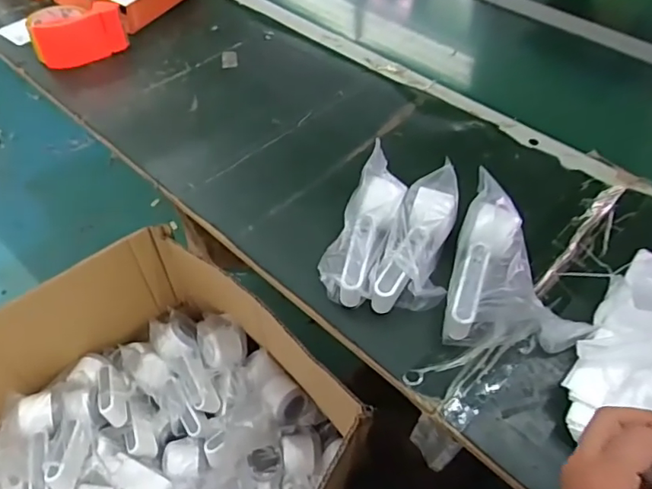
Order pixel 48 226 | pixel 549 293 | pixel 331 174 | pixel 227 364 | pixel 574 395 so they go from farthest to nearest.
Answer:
pixel 48 226 → pixel 227 364 → pixel 331 174 → pixel 549 293 → pixel 574 395

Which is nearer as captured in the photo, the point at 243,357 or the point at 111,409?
the point at 111,409

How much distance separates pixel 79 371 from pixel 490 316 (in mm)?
613

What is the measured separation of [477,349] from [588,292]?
132 millimetres

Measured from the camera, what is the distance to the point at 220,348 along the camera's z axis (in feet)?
2.638

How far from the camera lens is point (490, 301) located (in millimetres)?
534

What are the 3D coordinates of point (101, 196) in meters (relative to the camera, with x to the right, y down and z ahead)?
(-0.741, -0.159, 1.715)

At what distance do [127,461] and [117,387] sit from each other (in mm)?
111

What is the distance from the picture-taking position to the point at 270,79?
0.853 m

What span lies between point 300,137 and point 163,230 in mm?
253

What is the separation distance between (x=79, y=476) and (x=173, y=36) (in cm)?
72.0

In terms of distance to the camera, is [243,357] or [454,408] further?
[243,357]

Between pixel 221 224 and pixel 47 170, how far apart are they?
140.8 centimetres

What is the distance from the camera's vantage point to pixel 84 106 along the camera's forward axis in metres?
0.793

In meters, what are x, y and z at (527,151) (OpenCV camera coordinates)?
(0.278, -0.127, 0.734)

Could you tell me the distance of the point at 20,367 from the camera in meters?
0.763

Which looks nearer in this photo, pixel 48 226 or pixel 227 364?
pixel 227 364

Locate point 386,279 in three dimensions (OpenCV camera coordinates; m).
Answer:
(0.063, 0.036, 0.550)

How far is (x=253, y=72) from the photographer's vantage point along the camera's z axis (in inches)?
34.07

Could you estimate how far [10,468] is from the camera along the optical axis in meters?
0.654

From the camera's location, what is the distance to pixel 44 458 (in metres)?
0.678

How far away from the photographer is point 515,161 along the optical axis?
0.713 m

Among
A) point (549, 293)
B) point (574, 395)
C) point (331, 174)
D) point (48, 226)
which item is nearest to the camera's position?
point (574, 395)
